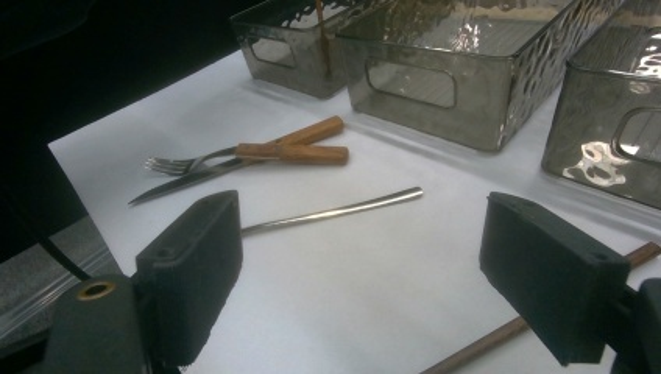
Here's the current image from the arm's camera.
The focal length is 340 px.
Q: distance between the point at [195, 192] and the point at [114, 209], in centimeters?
The segment joining the point at [195, 192] and the point at [114, 209] has a length of 7.6 centimeters.
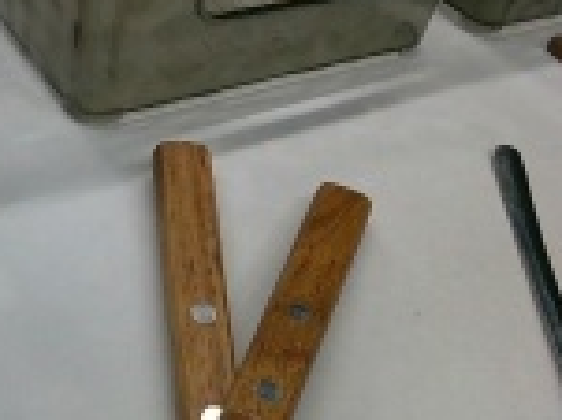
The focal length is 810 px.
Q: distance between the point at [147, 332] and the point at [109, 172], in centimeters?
The segment joining the point at [147, 332] and the point at [109, 172] has a length of 5.8 centimeters.
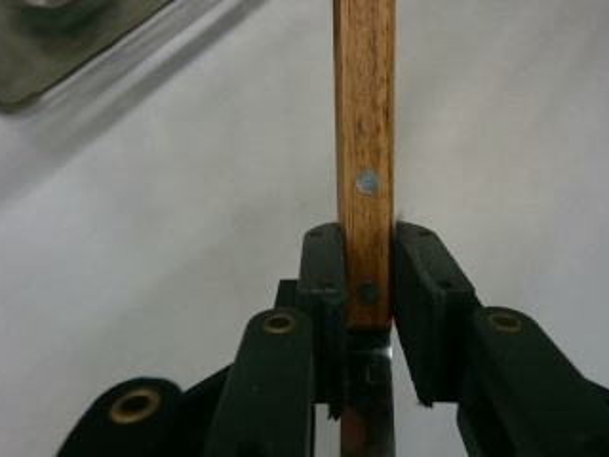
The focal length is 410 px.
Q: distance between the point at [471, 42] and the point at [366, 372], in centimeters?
The segment joining the point at [471, 42] and the point at [366, 372] has a length of 17.0 centimeters.
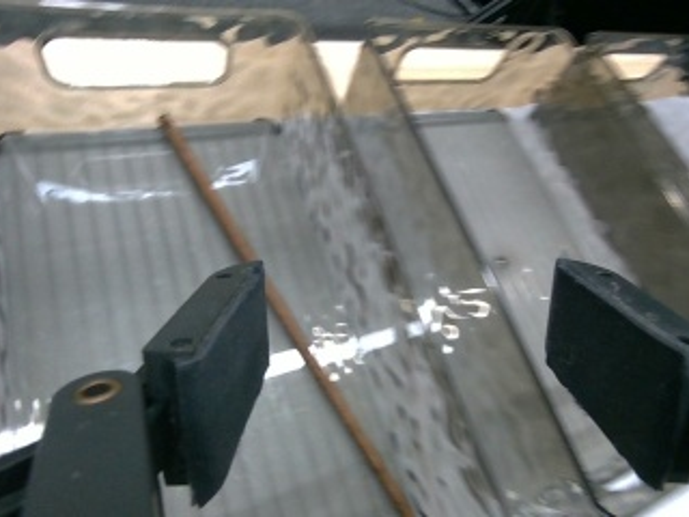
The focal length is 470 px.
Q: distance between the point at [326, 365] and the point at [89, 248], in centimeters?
The segment joining the point at [326, 365] and the point at [89, 248] has a length of 12.9 centimeters.
